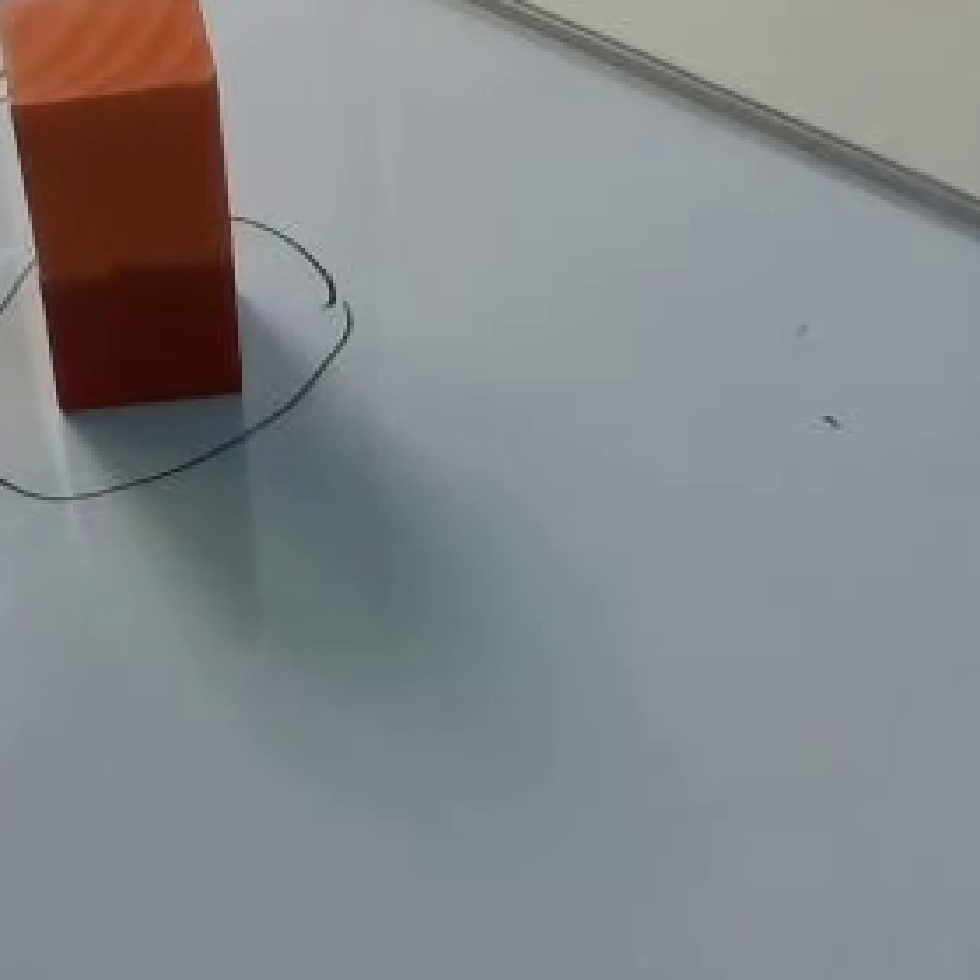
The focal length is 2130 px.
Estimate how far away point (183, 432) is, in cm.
56.5
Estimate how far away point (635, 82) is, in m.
0.670
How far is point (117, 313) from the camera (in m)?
0.545
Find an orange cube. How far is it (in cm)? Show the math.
Position in the image: (106, 103)
Opposite edges: (28, 207), (226, 181)
Size in the image = sqrt((226 - 28)^2 + (207 - 181)^2) = 200 px
Actual size ≈ 4.8 cm
Distance = focal length * actual size / size in the image = 2130 * 4.8 / 200 = 51.1 cm
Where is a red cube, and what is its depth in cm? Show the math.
Position in the image: (141, 316)
Opposite edges: (28, 207), (226, 181)
Size in the image = sqrt((226 - 28)^2 + (207 - 181)^2) = 200 px
Actual size ≈ 4.8 cm
Distance = focal length * actual size / size in the image = 2130 * 4.8 / 200 = 51.1 cm
